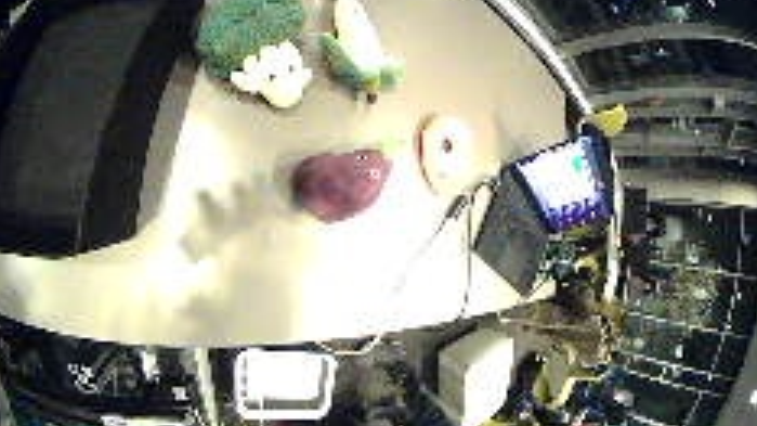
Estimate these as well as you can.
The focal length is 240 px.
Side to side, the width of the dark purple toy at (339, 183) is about 8 cm.
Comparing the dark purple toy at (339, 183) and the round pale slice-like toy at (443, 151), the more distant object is the round pale slice-like toy.
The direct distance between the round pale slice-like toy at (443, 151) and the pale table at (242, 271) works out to 40 cm.
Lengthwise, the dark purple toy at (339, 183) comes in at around 12 cm.
